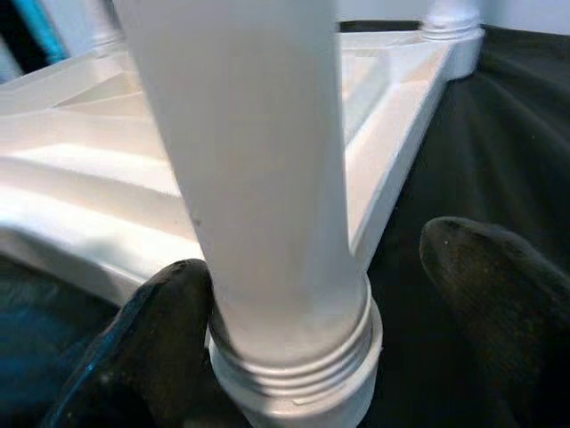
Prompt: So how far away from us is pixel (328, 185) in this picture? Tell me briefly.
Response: The depth is 2.6 inches.

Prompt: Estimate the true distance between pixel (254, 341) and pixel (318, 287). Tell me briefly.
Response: About 0.8 inches.

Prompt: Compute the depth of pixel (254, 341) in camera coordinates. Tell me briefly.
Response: 3.3 inches, roughly.

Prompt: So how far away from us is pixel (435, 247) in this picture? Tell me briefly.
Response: Somewhere near 3.6 inches.

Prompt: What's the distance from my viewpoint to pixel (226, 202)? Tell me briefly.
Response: Around 2.6 inches.

